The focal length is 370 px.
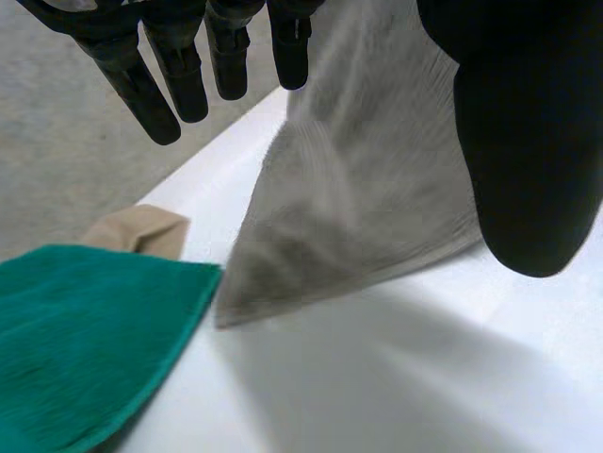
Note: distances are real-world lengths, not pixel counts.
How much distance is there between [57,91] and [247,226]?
0.390 m

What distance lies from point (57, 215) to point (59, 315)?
0.314 meters

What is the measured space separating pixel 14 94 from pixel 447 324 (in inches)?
22.13

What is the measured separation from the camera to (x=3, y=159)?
1.434 feet

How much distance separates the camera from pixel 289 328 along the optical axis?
19.1cm

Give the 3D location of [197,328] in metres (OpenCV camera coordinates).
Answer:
(-0.062, 0.059, 0.219)

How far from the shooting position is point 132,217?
1.286 ft

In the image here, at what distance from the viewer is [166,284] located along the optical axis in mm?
256

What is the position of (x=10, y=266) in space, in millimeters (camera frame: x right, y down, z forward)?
(-212, 27, 267)

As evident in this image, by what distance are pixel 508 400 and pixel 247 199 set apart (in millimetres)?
257

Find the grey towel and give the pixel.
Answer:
(367,208)

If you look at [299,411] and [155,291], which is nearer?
[299,411]

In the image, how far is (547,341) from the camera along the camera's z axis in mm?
132

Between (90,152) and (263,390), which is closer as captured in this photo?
(263,390)

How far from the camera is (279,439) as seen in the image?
149 mm

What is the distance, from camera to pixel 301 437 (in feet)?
0.476

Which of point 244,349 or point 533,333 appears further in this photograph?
point 244,349

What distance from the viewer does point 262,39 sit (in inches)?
24.62
